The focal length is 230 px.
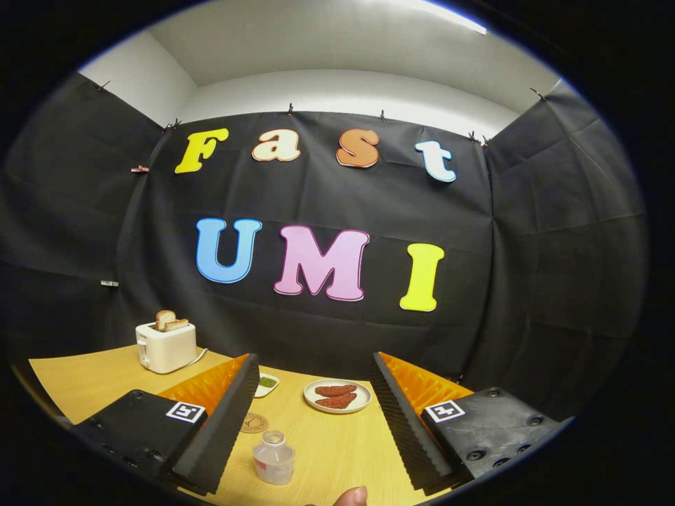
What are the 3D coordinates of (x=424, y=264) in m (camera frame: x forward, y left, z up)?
(0.844, -0.335, -0.048)

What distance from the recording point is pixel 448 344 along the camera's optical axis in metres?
0.79

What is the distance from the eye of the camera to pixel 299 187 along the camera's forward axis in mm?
921

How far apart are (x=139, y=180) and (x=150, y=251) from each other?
58.0cm

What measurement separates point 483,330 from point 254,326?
0.94 m

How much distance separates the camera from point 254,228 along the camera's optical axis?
0.90m

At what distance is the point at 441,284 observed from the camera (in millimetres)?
827

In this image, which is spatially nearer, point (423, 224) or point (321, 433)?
point (321, 433)

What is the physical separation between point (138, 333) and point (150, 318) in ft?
1.85

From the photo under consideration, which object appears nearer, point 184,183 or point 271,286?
point 271,286

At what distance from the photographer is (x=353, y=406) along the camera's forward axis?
1.612ft

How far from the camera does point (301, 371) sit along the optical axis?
78.8 centimetres

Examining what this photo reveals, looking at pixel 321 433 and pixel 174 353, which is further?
pixel 174 353

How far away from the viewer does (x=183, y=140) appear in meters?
1.03

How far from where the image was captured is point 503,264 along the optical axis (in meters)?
0.79

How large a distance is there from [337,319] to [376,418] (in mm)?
446

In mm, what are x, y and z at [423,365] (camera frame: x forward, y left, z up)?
(776, -356, -508)

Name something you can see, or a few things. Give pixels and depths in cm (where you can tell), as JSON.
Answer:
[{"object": "wooden table", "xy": [74, 386]}, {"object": "clear bottle", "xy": [273, 457]}, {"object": "coaster", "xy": [254, 422], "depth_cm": 34.6}]
